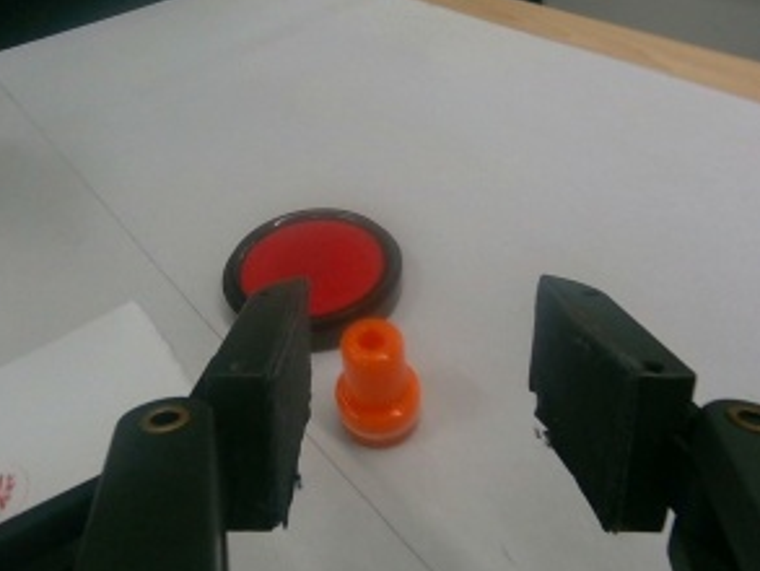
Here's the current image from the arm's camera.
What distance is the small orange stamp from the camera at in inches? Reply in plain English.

I'd estimate 6.2 inches.

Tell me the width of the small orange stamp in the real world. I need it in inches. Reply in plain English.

Around 1.0 inches, I'd say.

